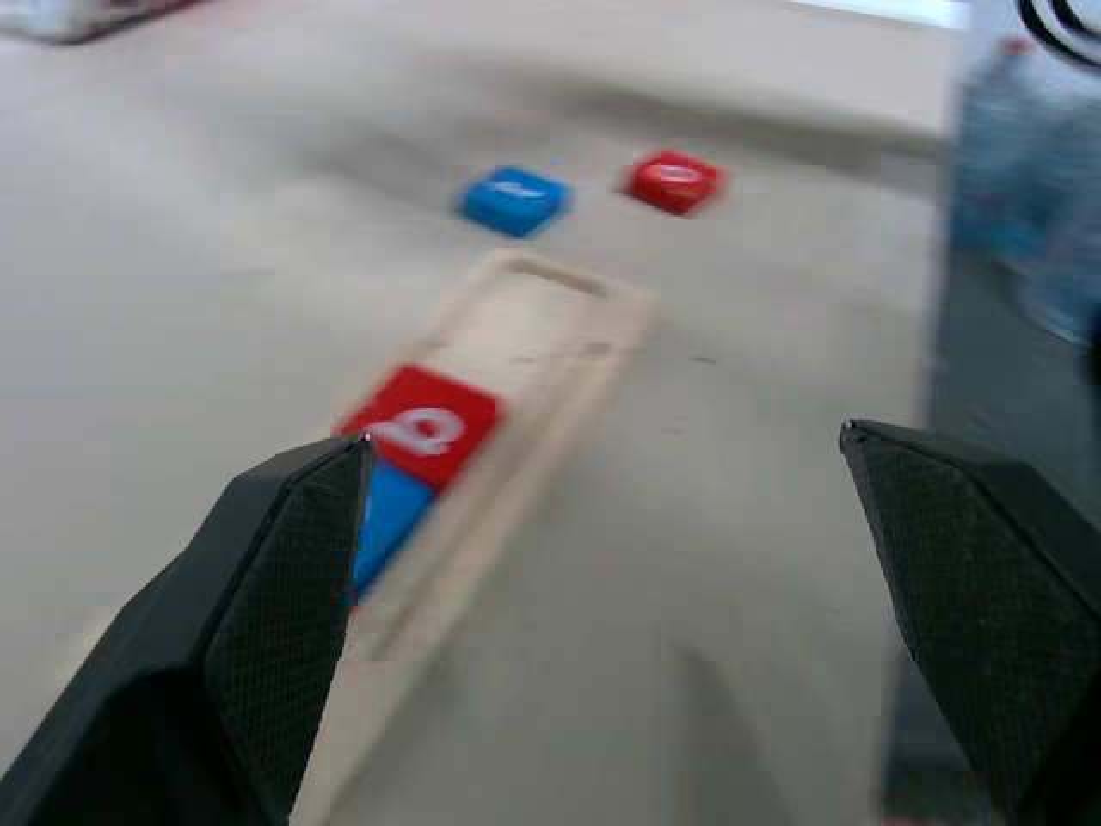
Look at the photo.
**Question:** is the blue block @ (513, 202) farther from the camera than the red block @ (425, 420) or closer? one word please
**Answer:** farther

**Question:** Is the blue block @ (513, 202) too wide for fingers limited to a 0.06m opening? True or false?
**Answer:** false

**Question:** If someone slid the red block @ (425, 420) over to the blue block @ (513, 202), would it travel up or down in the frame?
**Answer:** up

